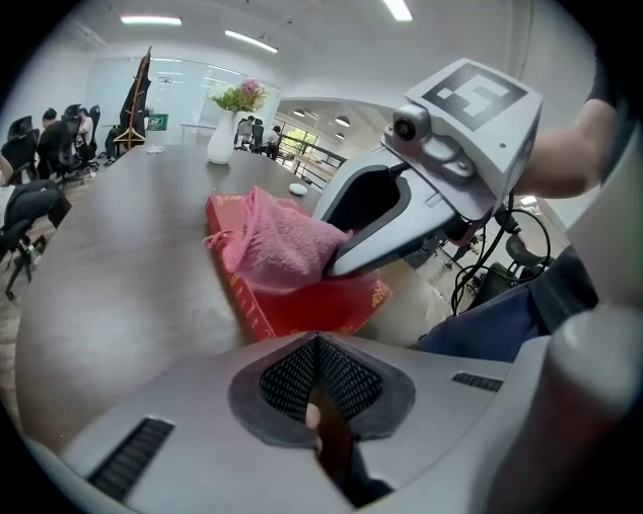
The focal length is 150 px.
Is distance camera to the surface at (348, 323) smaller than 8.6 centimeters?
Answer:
Nope
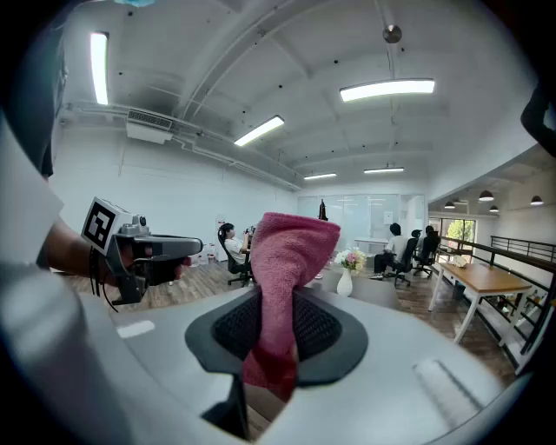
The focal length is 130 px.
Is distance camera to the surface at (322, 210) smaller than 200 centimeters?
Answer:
Nope
